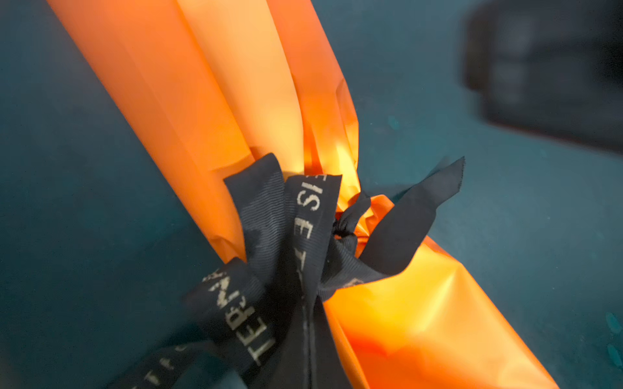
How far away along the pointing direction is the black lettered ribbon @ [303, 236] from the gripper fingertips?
The black lettered ribbon @ [303, 236] is 0.009 metres ahead.
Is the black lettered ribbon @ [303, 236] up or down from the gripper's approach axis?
In the gripper frame, the vertical direction toward the black lettered ribbon @ [303, 236] is up.
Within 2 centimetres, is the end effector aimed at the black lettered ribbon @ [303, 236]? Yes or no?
no
